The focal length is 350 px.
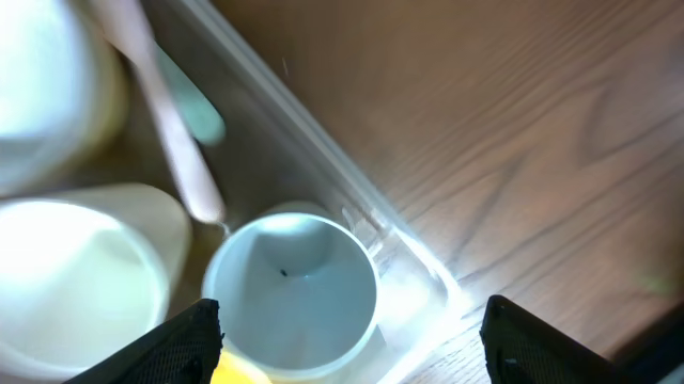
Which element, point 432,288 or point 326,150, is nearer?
point 326,150

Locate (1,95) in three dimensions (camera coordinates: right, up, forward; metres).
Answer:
(-0.172, 0.049, 0.173)

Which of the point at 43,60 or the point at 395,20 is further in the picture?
the point at 395,20

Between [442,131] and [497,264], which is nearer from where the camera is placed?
[442,131]

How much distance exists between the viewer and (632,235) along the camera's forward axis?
0.895 feet

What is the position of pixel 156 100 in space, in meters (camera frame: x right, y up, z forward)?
(-0.114, 0.056, 0.208)

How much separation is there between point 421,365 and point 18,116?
0.30m

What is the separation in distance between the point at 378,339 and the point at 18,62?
0.27 m

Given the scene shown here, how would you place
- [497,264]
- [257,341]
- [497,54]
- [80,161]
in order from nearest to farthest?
[257,341] < [80,161] < [497,54] < [497,264]

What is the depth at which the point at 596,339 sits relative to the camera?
28.4cm

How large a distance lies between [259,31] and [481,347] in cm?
28.0

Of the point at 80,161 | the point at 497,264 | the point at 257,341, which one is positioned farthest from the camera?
the point at 497,264

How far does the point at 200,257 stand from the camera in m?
0.23

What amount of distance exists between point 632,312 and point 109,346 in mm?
376

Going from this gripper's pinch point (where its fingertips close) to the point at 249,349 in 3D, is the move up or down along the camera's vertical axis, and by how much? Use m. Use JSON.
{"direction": "down", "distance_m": 0.042}

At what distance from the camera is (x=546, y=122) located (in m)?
0.25

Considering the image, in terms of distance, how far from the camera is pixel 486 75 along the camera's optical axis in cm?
23.9

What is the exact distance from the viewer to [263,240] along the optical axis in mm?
230

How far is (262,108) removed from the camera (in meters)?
0.22

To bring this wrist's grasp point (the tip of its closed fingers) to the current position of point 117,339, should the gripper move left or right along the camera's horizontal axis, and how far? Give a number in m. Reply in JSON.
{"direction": "left", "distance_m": 0.120}

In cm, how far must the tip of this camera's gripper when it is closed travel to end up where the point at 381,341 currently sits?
18.4

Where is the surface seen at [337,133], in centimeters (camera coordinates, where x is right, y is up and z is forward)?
(-0.5, 3.9, 23.2)

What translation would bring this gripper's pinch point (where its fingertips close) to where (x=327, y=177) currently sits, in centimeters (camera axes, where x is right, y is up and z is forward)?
(-1.0, 4.4, 14.0)

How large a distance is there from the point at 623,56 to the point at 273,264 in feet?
0.96

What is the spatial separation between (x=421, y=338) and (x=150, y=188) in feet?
0.72

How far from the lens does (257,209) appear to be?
23.3 centimetres

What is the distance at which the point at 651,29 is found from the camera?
0.817ft
